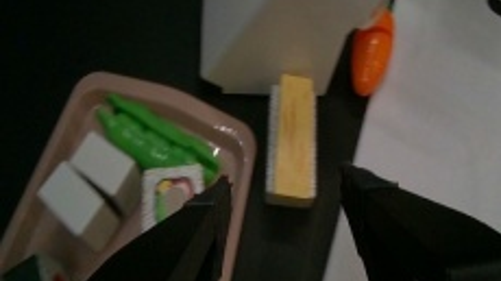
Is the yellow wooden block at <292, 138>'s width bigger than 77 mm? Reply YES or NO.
NO
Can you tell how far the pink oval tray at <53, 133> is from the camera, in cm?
25.4 cm
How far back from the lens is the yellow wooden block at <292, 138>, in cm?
26.4 cm
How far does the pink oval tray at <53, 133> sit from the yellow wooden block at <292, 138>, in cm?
18.1 cm
